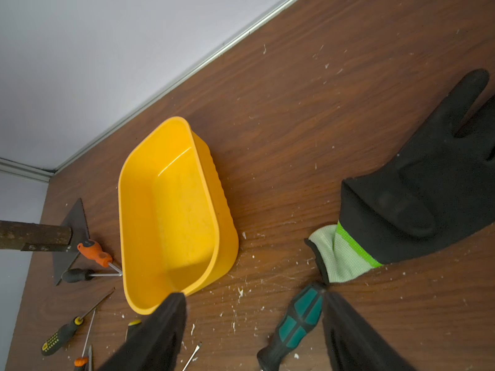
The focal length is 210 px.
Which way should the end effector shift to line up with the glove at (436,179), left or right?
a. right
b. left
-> a
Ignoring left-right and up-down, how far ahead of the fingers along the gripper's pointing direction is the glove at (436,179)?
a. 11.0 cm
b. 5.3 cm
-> a
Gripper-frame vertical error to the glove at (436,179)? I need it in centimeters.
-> Up by 1.0 cm.
